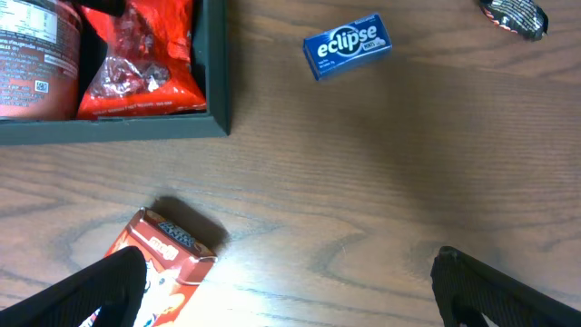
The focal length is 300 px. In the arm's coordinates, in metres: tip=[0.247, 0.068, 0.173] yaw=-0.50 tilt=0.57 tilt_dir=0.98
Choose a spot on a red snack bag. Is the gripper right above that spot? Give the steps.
Red snack bag: pixel (142, 85)
Going straight down, the gripper lands at: (276, 226)
Gap right in the image: about -0.109 m
Gap up in the image: about 0.112 m
Image right, in the arm's axes = (cos(yaw), sin(yaw)) = (cos(-0.50), sin(-0.50)) = (0.878, -0.479)
Image up, in the arm's axes = (-sin(yaw), cos(yaw)) = (0.479, 0.878)
Move = gap right * image right + gap up * image up = -0.109 * (0.878, -0.479) + 0.112 * (0.479, 0.878) = (-0.042, 0.151) m
Target = tip + move = (0.247, 0.068) + (-0.042, 0.151) = (0.205, 0.219) m
Distance to move = sqrt((-0.042)^2 + 0.151^2) = 0.157 m
Lined up (within 0.02 m)? 0.157 >= 0.02, so no
